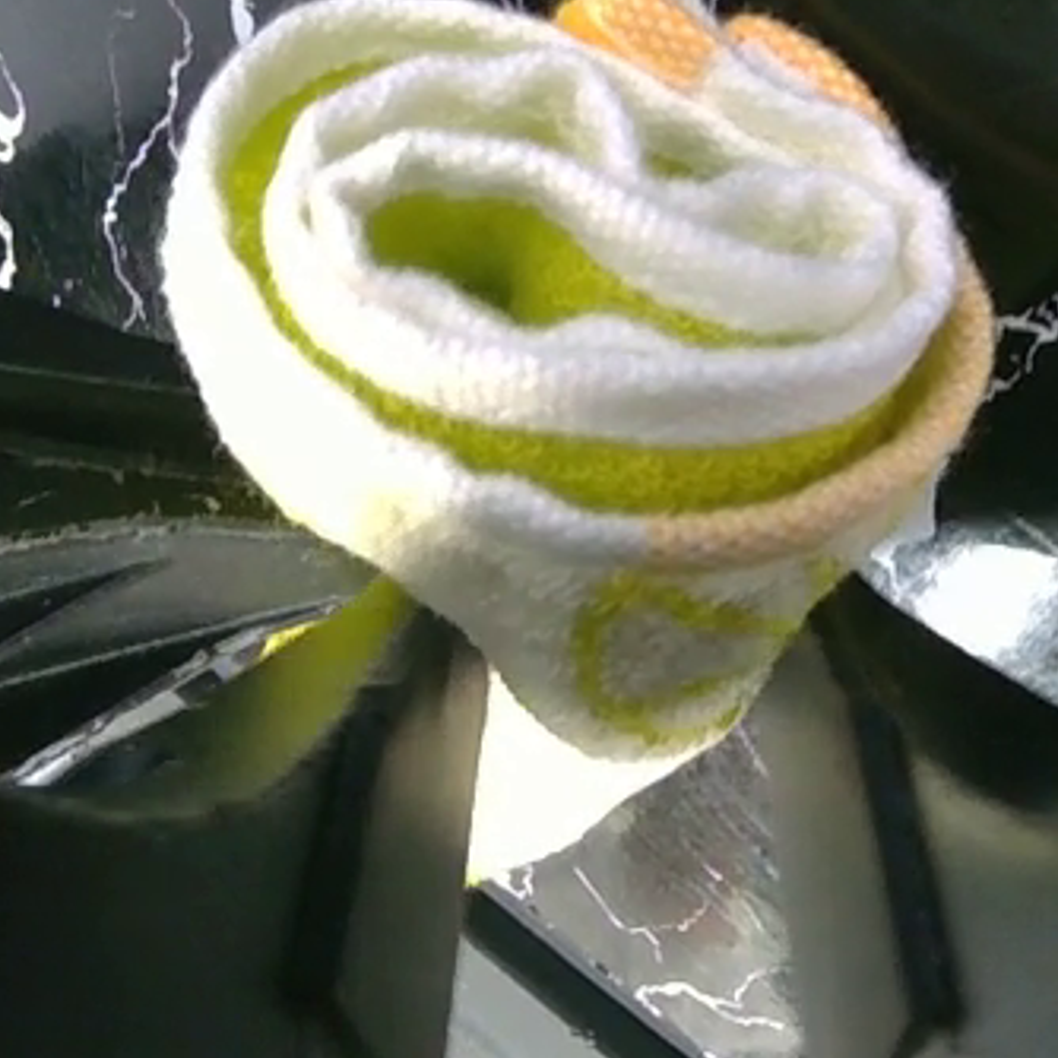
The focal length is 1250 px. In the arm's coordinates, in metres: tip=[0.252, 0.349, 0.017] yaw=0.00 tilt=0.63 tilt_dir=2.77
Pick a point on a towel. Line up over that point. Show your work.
Towel: pixel (590, 315)
Going straight down, the gripper lands at: (669, 477)
Gap right in the image: about 0.018 m (as if seen from straight overhead; perspective puts the point's pixel left of the landing spot)
Gap up in the image: about 0.055 m
Image right, in the arm's axes = (cos(yaw), sin(yaw)) = (cos(0.00), sin(0.00)) = (1.000, 0.000)
Image up, in the arm's axes = (-sin(yaw), cos(yaw)) = (0.000, 1.000)
Move = gap right * image right + gap up * image up = 0.018 * (1.000, 0.000) + 0.055 * (0.000, 1.000) = (0.018, 0.055) m
Goal = tip + move = (0.252, 0.349) + (0.018, 0.055) = (0.270, 0.404) m
Length of the move = sqrt(0.018^2 + 0.055^2) = 0.058 m
Lined up before the move (within 0.02 m)? 0.058 >= 0.02, so no
